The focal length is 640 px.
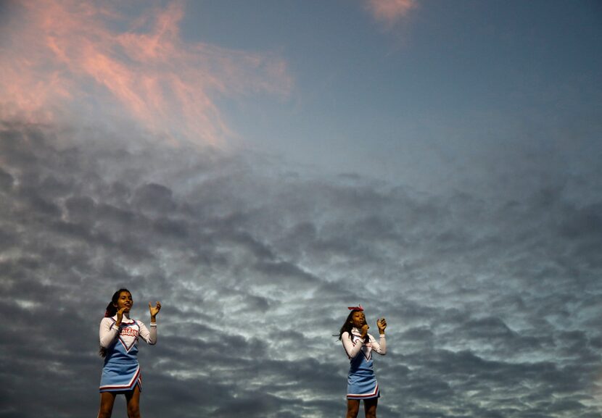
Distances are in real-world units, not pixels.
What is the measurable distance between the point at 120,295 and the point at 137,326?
0.76m

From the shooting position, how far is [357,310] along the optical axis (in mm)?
15930

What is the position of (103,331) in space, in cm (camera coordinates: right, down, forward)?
(-407, 252, 1321)

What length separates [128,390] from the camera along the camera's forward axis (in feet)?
42.5

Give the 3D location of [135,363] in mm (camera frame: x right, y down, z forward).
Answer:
(-3458, 3223, 13398)

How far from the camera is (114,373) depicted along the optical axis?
42.8ft

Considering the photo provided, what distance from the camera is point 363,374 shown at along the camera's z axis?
50.2 ft

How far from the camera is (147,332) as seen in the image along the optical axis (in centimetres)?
1376

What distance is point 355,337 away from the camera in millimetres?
15641

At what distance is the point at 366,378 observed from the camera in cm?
1524

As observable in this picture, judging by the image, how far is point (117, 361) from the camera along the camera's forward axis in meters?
13.2

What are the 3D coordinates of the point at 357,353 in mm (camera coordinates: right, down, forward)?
(1367, 3482, 15414)

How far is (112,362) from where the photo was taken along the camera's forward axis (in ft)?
43.2

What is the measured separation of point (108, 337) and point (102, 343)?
0.54 feet
